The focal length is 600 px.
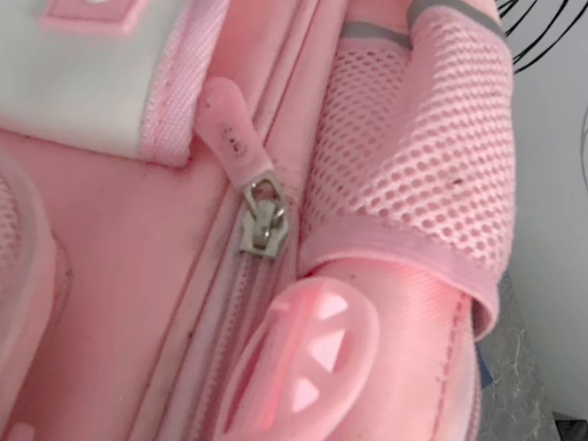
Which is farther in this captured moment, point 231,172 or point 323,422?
point 231,172

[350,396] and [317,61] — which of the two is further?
[317,61]

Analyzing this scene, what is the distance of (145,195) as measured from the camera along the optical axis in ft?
0.43

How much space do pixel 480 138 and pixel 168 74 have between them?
0.07 metres

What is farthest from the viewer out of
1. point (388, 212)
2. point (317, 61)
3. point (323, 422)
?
point (317, 61)

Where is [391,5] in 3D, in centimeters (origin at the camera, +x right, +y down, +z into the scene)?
(2.6, -5.3, 15.9)

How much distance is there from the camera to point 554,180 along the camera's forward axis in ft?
2.02

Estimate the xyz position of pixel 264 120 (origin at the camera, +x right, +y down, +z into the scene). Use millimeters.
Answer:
(-7, -21, 138)

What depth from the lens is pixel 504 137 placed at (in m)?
0.14

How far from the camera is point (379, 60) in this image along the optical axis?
0.484 feet

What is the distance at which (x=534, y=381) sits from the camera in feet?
1.92

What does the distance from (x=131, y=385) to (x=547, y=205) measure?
0.60 metres

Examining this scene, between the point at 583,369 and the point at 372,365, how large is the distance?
62.2 centimetres

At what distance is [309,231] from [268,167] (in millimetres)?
16

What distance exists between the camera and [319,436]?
94mm

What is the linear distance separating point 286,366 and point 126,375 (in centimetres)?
3.4

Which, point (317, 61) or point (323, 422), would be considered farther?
point (317, 61)

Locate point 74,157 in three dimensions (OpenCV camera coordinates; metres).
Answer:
(-0.049, -0.013, 0.135)

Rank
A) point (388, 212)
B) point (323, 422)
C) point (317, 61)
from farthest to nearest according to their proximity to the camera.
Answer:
point (317, 61), point (388, 212), point (323, 422)

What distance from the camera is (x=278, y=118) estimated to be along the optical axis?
14.0 centimetres

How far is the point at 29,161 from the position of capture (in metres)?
0.13

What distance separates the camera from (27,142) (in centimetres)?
13.6

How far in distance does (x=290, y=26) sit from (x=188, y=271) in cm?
6.8
